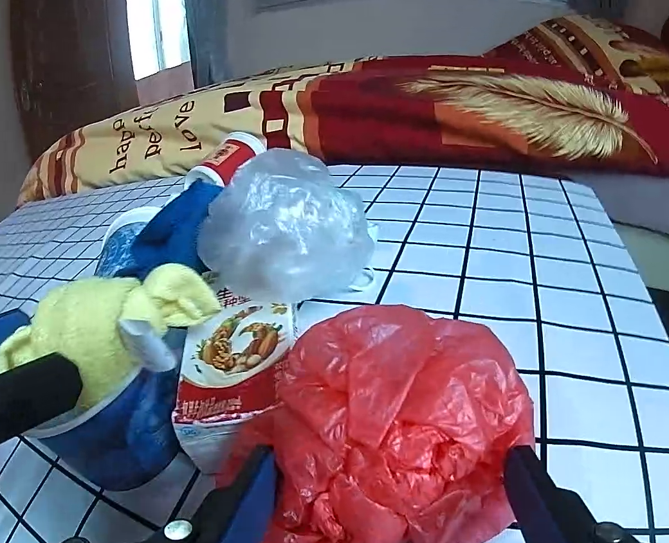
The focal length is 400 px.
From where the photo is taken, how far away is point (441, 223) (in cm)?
30.1

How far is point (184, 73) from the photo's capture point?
2.387 metres

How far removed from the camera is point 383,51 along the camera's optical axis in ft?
5.569

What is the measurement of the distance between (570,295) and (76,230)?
0.576 metres

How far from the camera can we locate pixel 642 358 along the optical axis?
152mm

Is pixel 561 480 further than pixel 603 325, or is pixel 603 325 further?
pixel 603 325

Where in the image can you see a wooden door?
(65,39)

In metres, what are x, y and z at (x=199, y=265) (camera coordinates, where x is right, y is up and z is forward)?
(-0.064, 0.005, 0.180)

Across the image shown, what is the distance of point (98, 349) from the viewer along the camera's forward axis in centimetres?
11.5

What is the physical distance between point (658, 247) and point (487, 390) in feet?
1.787

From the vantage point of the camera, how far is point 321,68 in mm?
873

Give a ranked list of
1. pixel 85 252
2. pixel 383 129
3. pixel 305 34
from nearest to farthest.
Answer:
pixel 85 252, pixel 383 129, pixel 305 34

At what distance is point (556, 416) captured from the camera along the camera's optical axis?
0.136m

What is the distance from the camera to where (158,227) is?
178 mm

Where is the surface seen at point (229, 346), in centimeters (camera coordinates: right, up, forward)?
(-4.3, -2.9, 15.3)

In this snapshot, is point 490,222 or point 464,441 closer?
point 464,441

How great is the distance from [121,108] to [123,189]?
2.332 metres

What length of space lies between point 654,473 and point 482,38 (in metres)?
1.910
